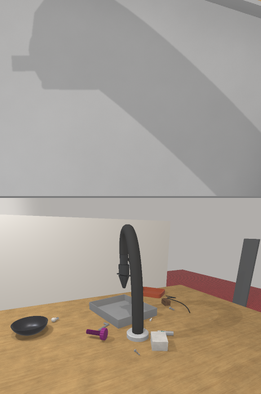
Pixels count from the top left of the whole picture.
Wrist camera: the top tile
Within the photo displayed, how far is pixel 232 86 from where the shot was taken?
23.8 cm

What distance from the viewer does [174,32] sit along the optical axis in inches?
8.69

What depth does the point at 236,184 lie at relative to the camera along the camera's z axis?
0.851ft

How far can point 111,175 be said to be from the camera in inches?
9.49

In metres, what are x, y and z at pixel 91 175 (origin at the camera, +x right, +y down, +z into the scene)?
(-0.030, 0.060, 0.239)

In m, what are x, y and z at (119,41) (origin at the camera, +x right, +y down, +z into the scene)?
(-0.008, -0.039, 0.216)

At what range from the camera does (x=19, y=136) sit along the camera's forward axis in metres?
0.221

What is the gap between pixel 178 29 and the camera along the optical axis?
0.723ft

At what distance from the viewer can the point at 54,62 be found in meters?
0.212

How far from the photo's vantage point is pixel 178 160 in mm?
247

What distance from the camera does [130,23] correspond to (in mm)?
214
